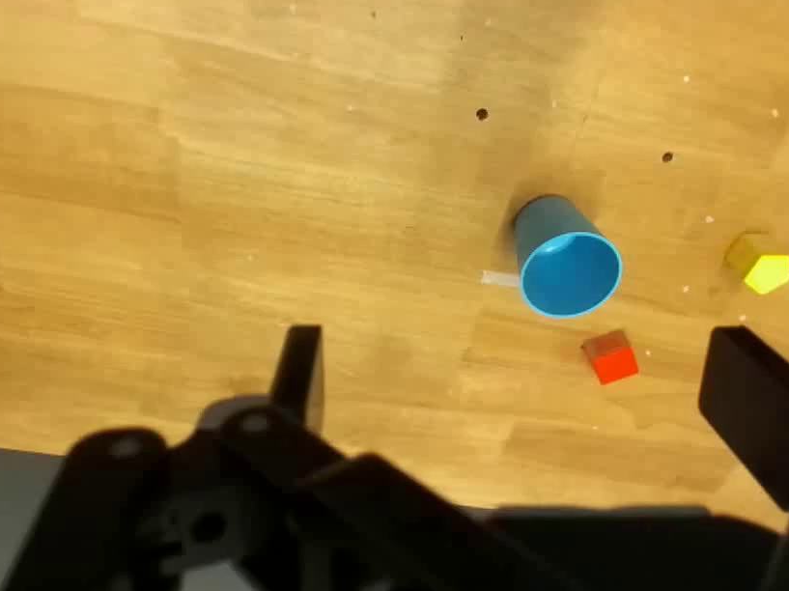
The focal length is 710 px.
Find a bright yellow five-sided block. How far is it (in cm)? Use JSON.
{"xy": [759, 262], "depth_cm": 61.1}
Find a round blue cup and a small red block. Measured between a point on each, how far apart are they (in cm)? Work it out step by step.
Round blue cup: at (566, 258), depth ≈ 62.2 cm
Small red block: at (611, 357), depth ≈ 68.0 cm
Gap in the image plane ≈ 10.9 cm
Depth gap = 68.0 - 62.2 = 5.8 cm
Total distance = sqrt(gap in the image plane^2 + depth gap^2) = sqrt(10.9^2 + 5.8^2) = 12.3 cm
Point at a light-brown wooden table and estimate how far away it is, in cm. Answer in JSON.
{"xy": [62, 235], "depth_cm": 62.4}
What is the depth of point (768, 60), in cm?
55.3
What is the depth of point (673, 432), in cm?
76.9
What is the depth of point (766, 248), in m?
0.62
